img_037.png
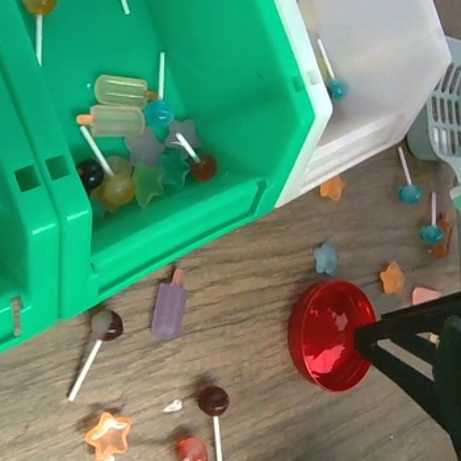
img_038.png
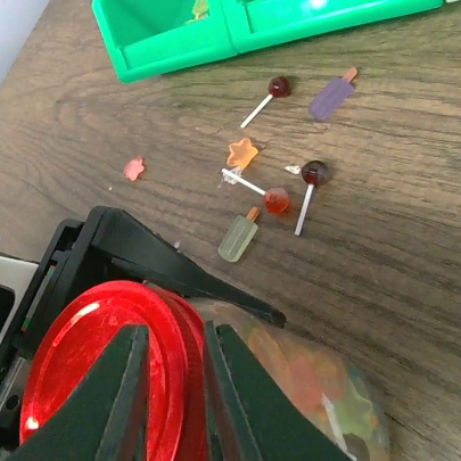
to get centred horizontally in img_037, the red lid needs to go left.
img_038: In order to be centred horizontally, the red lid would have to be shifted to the right.
